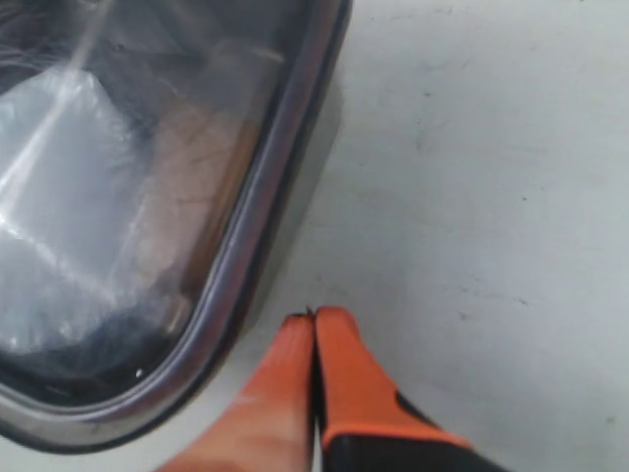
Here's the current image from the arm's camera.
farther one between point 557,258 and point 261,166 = Point 557,258
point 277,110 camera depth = 11.4 centimeters
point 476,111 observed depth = 18.0 centimeters
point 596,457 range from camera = 15.3 centimeters
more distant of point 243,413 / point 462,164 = Point 462,164
